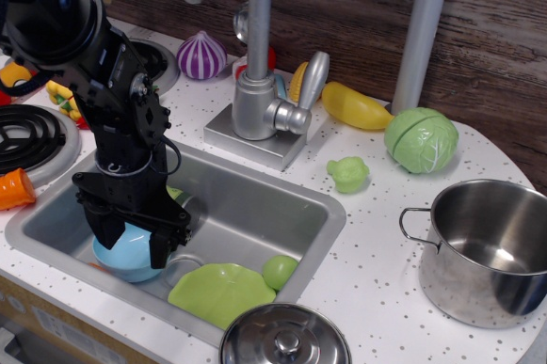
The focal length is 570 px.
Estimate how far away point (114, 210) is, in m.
0.455
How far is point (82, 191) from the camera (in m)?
0.459
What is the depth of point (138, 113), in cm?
35.5
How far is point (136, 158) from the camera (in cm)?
39.2
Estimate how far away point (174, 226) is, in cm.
44.5
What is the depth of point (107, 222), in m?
0.474
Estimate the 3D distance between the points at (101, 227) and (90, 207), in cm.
2.1
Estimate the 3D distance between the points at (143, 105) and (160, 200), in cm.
9.9
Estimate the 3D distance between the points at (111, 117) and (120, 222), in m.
0.137
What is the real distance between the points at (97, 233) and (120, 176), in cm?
9.7
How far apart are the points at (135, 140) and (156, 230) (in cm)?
8.4
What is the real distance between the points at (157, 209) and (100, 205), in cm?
5.5
